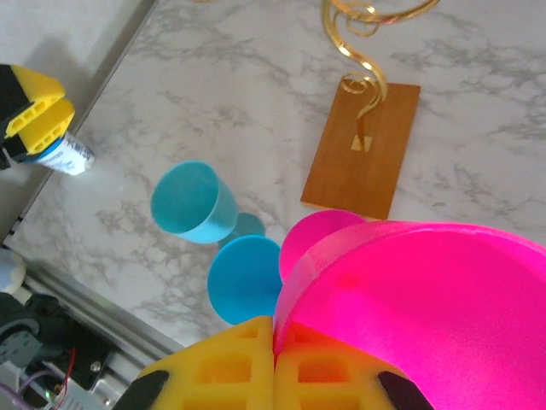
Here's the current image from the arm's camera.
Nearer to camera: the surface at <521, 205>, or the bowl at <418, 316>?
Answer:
The bowl at <418, 316>
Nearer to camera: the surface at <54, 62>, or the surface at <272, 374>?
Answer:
The surface at <272, 374>
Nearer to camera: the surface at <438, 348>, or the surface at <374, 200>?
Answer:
The surface at <438, 348>
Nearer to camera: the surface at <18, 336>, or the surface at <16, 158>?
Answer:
The surface at <16, 158>
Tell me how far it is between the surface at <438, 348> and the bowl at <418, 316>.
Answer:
1.3 cm
